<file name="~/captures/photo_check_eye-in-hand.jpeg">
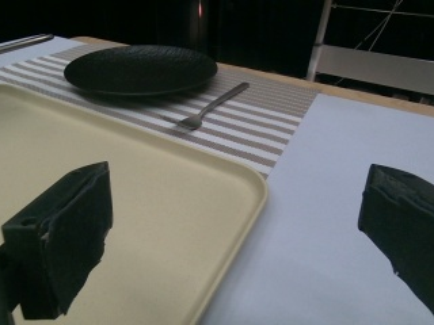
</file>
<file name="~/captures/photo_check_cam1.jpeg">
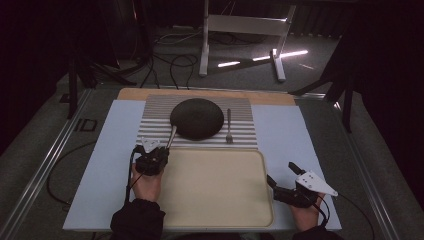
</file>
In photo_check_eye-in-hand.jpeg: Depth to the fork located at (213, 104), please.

36.0 centimetres from the camera.

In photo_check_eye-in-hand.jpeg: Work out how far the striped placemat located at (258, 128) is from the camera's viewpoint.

It's 32.7 centimetres away.

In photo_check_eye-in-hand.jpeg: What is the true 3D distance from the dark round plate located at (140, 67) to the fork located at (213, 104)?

Straight line: 16.0 centimetres.

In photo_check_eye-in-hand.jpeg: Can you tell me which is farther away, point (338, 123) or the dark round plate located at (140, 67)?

I think the dark round plate located at (140, 67).

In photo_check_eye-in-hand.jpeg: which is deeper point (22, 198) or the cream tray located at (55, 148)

The cream tray located at (55, 148) is deeper.

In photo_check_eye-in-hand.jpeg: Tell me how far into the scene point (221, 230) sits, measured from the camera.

That's 20.3 centimetres.

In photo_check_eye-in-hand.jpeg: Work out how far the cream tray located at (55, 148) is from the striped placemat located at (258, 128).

They're about 20.7 centimetres apart.

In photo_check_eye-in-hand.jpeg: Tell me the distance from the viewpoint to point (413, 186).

Looks like 7.6 centimetres.

